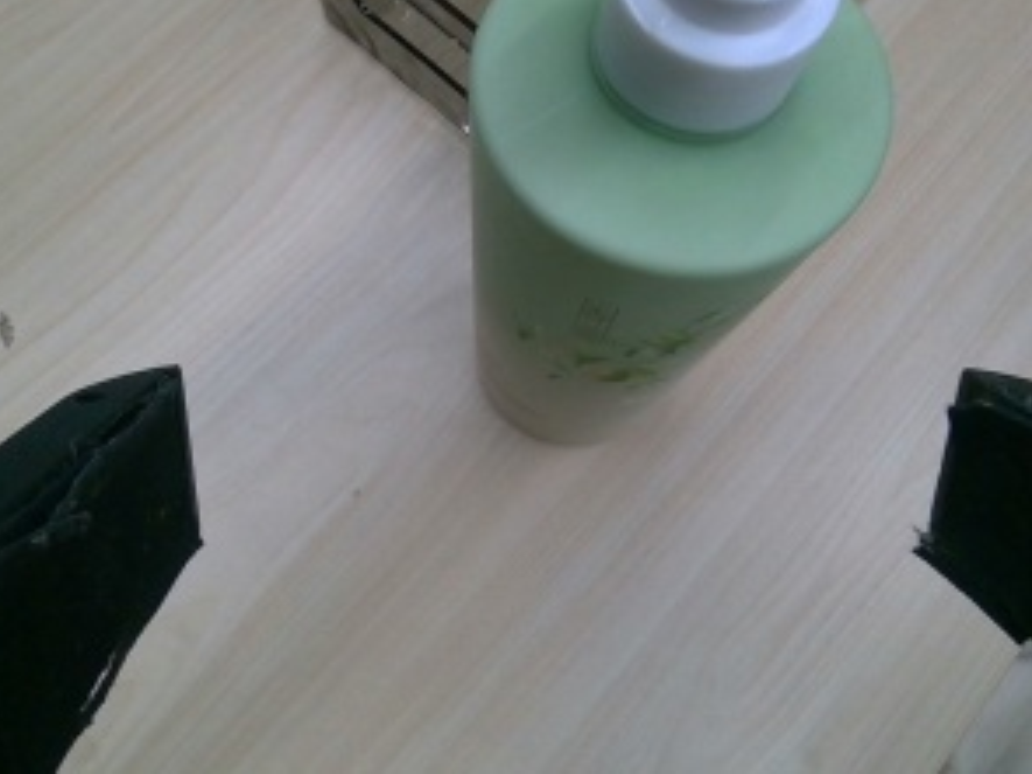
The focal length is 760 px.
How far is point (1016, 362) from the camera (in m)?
0.312
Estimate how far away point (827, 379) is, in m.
0.311
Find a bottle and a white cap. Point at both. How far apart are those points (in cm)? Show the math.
Bottle: at (680, 89), depth ≈ 11.9 cm
White cap: at (722, 1), depth ≈ 10.7 cm
Offset across the image ≈ 0.9 cm
Depth offset = 11.9 - 10.7 = 1.2 cm
Distance = √(offset across the image² + depth offset²) = √(0.9² + 1.2²) = 1.5 cm
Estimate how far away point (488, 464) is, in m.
0.302
